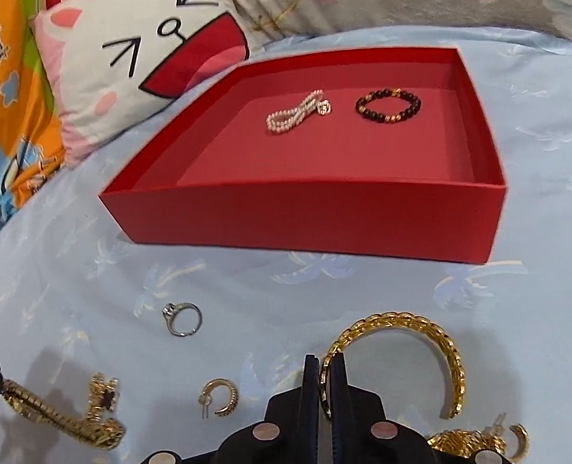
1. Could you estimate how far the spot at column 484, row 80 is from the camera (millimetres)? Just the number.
292
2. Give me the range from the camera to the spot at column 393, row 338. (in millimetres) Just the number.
135
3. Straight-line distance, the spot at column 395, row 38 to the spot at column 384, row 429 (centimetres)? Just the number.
47.3
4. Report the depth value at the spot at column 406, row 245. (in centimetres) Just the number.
15.6
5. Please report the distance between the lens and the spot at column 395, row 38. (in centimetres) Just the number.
39.3
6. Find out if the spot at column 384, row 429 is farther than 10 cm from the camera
No
